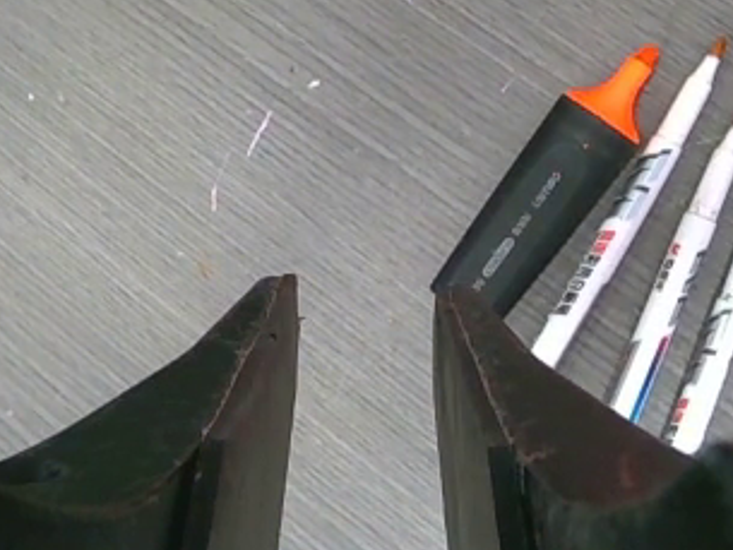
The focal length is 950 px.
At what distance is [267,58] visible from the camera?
1.020 feet

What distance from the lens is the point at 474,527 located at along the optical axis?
0.298 ft

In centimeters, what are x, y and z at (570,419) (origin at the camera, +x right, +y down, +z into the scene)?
(1.9, 1.3, 9.0)

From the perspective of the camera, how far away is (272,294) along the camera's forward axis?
0.449 feet

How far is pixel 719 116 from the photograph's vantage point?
28.3cm

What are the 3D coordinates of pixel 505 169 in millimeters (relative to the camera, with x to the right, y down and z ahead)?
(44, -34, 297)

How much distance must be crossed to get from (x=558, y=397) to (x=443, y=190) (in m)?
0.209

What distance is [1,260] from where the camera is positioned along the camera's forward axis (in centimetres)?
33.4

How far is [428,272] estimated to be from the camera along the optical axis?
30.4 cm

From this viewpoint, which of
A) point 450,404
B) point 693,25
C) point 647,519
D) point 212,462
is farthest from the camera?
point 693,25

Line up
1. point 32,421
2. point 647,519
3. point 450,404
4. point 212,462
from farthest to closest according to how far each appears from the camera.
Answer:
point 32,421, point 450,404, point 212,462, point 647,519

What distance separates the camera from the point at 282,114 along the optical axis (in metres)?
0.311

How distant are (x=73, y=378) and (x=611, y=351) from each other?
181 mm

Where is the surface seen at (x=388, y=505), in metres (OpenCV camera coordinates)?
(0.007, 0.073, 0.310)

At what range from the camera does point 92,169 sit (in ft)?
1.068

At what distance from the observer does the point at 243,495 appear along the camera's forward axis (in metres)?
0.092

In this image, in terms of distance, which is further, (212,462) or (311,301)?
(311,301)

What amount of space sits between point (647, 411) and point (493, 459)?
0.744ft

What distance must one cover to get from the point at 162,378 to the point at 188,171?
0.224m

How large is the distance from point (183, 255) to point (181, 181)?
2.5cm

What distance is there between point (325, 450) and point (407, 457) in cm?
2.7

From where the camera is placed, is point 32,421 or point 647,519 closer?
point 647,519
